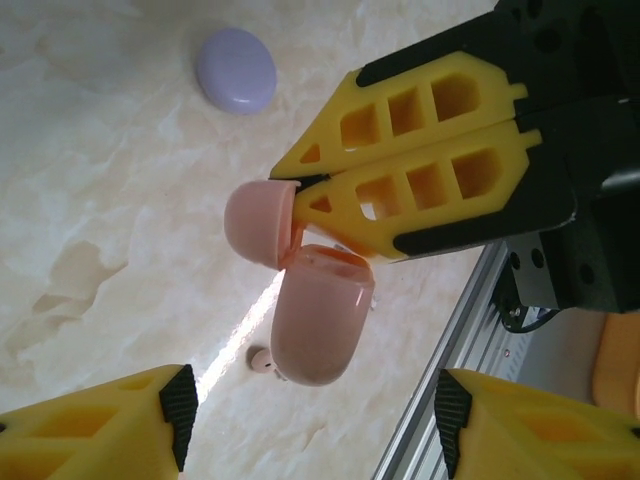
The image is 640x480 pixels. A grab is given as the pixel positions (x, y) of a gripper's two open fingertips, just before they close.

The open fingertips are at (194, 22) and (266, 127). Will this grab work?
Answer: Yes

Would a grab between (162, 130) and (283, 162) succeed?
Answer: No

